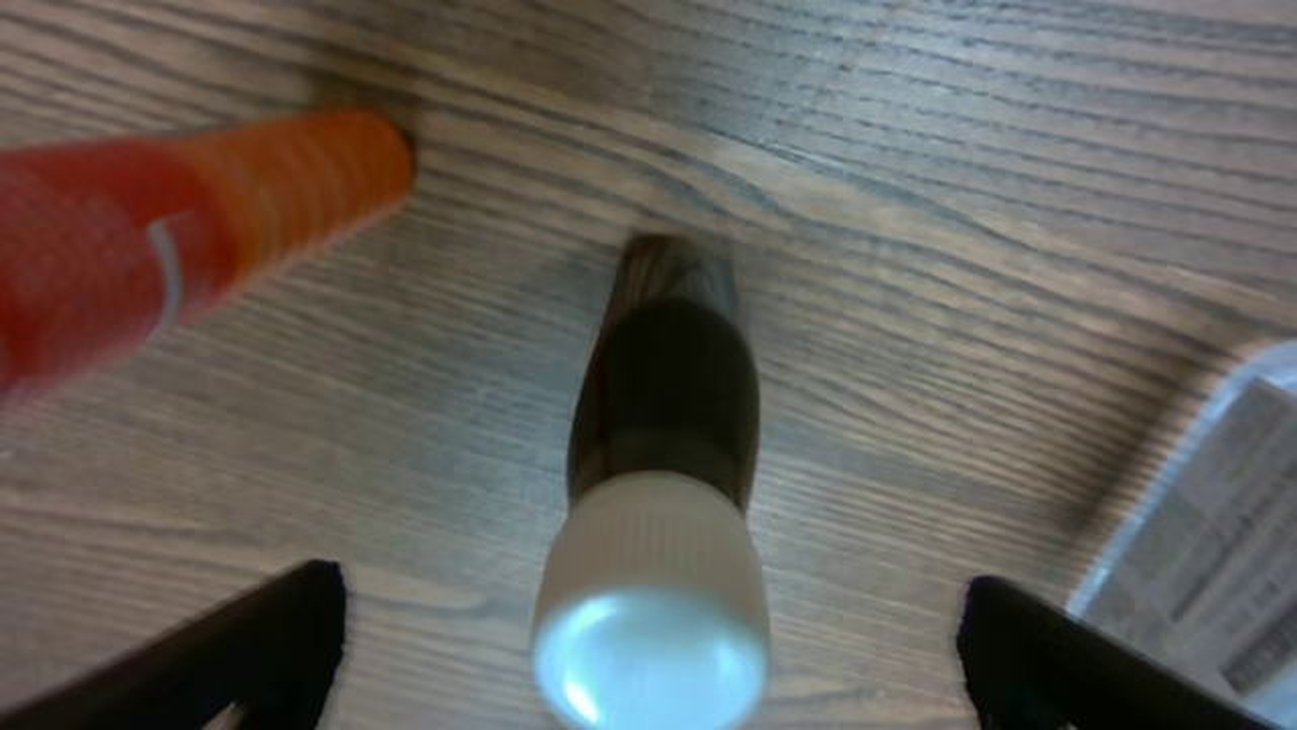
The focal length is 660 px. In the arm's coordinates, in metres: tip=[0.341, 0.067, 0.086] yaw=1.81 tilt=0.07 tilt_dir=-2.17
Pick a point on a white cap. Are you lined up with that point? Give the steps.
White cap: at (651, 629)
Spot straight below the gripper: (644, 599)
Gap right in the picture ≈ 0.001 m
Gap up in the picture ≈ 0.010 m (as if seen from straight overhead; perspective puts the point's pixel below the landing spot)
Picture right, in the arm's axes = (cos(yaw), sin(yaw)) = (cos(1.81), sin(1.81)) = (-0.237, 0.972)
Picture up, in the arm's axes = (-sin(yaw), cos(yaw)) = (-0.972, -0.237)
Move = gap right · picture right + gap up · picture up = 0.001 · (-0.237, 0.972) + 0.010 · (-0.972, -0.237) = (-0.010, -0.001) m
New position = tip + move = (0.341, 0.067) + (-0.010, -0.001) = (0.331, 0.066) m
Length of the move = √((-0.010)² + (-0.001)²) = 0.010 m
Lined up (within 0.02 m)? 0.010 < 0.02, so yes
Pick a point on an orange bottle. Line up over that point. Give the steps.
Orange bottle: at (146, 220)
Spot straight below the gripper: (644, 599)
Gap right in the picture ≈ -0.068 m
Gap up in the picture ≈ 0.052 m
Picture right, in the arm's axes = (cos(yaw), sin(yaw)) = (cos(1.81), sin(1.81)) = (-0.237, 0.972)
Picture up, in the arm's axes = (-sin(yaw), cos(yaw)) = (-0.972, -0.237)
Move = gap right · picture right + gap up · picture up = -0.068 · (-0.237, 0.972) + 0.052 · (-0.972, -0.237) = (-0.034, -0.078) m
New position = tip + move = (0.341, 0.067) + (-0.034, -0.078) = (0.307, -0.011) m
Length of the move = √((-0.034)² + (-0.078)²) = 0.085 m
Lined up to begin with (within 0.02 m)? 0.085 ≥ 0.02, so no
